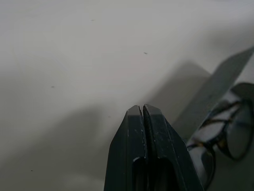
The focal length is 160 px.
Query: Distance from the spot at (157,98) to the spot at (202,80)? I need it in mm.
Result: Roughly 58 mm.
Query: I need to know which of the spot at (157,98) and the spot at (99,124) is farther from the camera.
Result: I think the spot at (157,98).
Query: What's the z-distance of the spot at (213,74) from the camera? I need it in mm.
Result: Around 176 mm.
